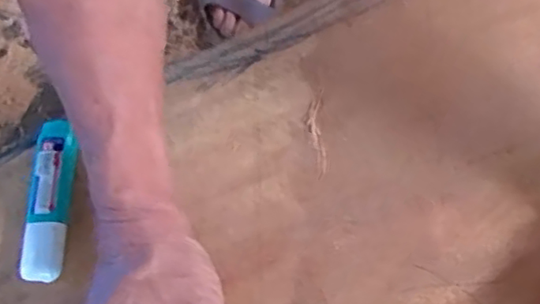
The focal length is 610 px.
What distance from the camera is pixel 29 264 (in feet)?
1.273

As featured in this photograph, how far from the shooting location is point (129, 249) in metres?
0.327

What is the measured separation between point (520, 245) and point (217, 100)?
223 mm

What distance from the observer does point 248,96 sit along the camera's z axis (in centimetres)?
43.0

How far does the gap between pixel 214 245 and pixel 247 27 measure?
0.505 metres

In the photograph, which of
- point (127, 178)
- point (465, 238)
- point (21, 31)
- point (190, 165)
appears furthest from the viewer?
point (21, 31)

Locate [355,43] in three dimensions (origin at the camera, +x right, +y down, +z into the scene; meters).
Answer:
(0.060, -0.075, 0.428)

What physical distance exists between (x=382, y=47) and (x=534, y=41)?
10.6 cm

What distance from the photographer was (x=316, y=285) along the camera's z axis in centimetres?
37.4

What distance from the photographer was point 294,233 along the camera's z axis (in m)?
0.392

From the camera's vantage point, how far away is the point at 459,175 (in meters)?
0.386

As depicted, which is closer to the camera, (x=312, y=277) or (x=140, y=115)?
(x=140, y=115)

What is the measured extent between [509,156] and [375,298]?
131 mm

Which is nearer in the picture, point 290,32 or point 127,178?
point 127,178

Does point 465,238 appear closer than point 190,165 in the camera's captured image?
Yes

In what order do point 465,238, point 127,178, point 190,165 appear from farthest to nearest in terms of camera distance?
1. point 190,165
2. point 465,238
3. point 127,178

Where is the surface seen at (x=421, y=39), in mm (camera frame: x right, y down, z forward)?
(105, -79, 421)

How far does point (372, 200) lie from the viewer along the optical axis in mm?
386

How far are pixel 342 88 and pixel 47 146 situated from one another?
0.637 ft

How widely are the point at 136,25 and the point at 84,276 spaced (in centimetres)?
16.7

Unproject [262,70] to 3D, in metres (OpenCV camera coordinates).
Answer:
(-0.004, -0.056, 0.436)

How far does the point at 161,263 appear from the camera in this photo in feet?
1.063

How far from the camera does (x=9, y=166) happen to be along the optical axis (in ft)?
1.446
